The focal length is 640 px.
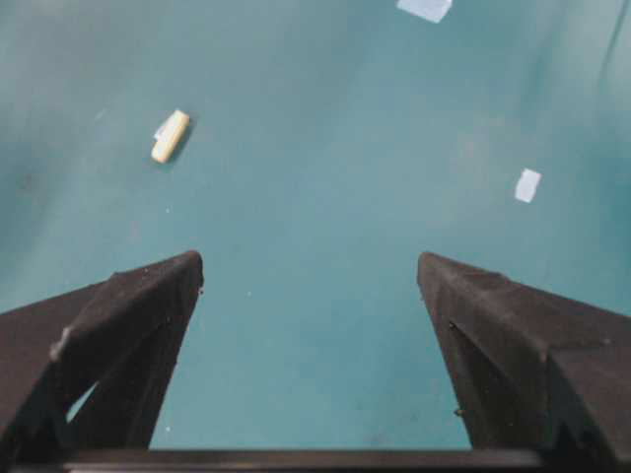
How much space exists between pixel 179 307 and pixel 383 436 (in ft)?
0.684

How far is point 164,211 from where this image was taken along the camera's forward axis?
1.017 feet

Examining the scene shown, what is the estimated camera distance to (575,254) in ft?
1.167

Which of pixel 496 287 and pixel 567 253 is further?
pixel 567 253

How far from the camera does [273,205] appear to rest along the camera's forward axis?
32.3 cm

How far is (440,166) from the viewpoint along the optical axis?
34.5 centimetres

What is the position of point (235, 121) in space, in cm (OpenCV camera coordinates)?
(-3.8, -6.2, 32.3)

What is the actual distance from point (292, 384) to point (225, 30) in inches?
7.20

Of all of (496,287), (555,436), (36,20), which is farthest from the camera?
(36,20)

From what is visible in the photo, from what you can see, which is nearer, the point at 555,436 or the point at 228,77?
the point at 555,436

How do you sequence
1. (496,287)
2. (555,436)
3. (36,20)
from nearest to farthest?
(555,436) < (496,287) < (36,20)

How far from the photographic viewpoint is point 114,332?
107 millimetres

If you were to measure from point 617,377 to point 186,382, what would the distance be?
24.9cm

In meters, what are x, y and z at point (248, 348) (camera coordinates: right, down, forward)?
(-0.030, 0.050, 0.312)

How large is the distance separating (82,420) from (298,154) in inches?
8.97

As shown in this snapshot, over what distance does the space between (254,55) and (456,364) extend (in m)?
0.242

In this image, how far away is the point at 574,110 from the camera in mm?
366

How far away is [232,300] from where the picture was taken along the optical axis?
31.3cm

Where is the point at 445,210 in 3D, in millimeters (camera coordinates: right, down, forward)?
(72, -19, 343)

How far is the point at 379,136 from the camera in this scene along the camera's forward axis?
1.113 ft

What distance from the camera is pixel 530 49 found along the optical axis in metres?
0.365

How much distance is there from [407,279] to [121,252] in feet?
0.472
